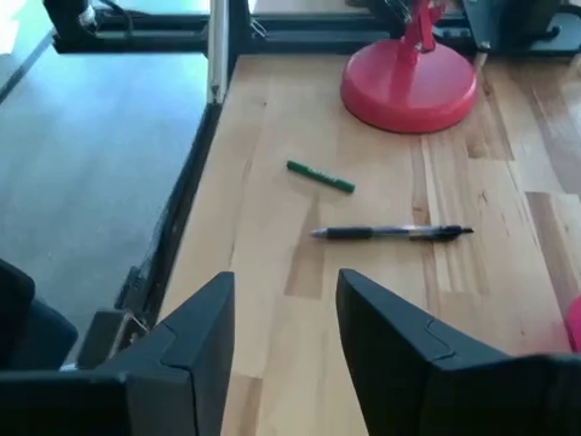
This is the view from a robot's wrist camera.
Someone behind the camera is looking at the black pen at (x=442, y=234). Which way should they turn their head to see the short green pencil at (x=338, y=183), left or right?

Left

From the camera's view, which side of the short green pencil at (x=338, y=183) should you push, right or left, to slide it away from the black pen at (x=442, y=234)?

Right

